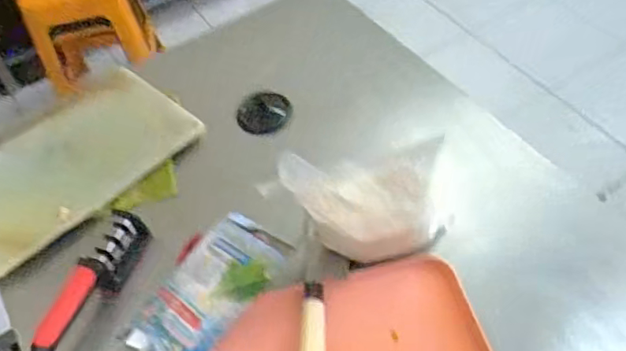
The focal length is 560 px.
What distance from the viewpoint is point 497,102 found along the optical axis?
173.8cm

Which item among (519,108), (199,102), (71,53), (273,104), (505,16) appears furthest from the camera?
(505,16)

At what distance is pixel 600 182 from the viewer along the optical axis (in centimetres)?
141.7

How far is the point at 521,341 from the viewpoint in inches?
24.59

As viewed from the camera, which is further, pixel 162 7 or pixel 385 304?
pixel 162 7

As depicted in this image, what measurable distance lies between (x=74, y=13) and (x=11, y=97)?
54.1cm

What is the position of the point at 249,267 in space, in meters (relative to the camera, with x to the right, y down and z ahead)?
(-0.067, 0.098, 0.590)

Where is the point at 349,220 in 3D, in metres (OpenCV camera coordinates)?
(0.039, 0.049, 0.597)

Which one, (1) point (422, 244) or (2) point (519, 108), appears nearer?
(1) point (422, 244)

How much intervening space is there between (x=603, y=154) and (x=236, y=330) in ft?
3.874

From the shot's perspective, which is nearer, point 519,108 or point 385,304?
point 385,304

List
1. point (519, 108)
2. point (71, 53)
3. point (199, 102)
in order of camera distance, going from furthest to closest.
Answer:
point (519, 108) > point (71, 53) > point (199, 102)

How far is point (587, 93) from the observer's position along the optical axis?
1663 mm

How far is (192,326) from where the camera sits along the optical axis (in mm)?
567

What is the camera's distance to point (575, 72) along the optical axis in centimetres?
171.6

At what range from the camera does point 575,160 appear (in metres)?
1.491

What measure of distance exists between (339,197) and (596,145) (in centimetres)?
109.2

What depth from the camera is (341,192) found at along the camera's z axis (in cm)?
60.3

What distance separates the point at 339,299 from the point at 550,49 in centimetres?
145.5

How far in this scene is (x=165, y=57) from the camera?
104.0 cm

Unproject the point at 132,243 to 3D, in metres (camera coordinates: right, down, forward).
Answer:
(-0.219, 0.083, 0.676)

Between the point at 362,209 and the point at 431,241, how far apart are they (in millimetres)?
107

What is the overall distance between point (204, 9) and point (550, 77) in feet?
3.804
